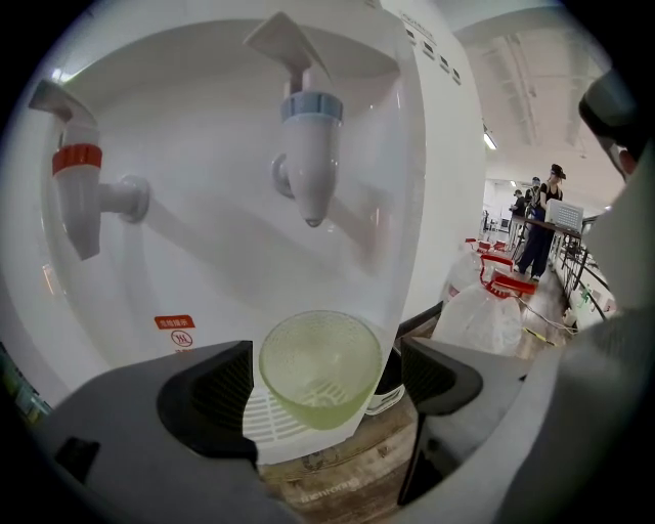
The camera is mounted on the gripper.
The depth of pixel x=432, y=182 is 51cm.
The distance from the camera to pixel x=236, y=394 is 6cm.
Depth comparison of pixel x=441, y=168 and pixel x=443, y=221: the farther is pixel x=443, y=221.
Compared with pixel x=437, y=158, pixel x=454, y=189 is farther from the lens by 10cm.
In this image, the depth of pixel x=470, y=232 is roughly 77cm.
Pixel x=432, y=182 lies at a distance from pixel x=236, y=394 of about 76cm.
